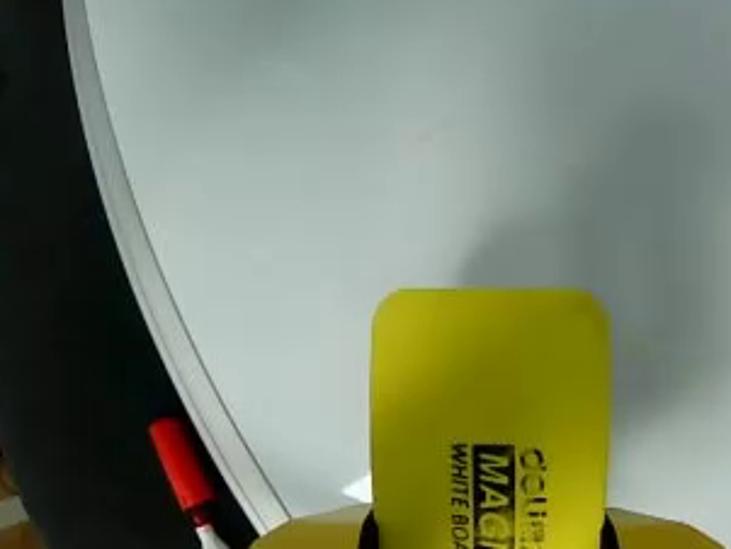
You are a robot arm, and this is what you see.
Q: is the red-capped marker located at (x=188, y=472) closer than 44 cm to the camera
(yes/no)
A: yes
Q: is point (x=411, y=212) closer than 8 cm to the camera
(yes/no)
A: no
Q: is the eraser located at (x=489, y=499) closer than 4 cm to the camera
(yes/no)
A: no
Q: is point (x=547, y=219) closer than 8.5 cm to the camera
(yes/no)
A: no
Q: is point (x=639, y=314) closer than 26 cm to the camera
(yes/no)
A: yes
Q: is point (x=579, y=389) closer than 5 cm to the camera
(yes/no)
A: no
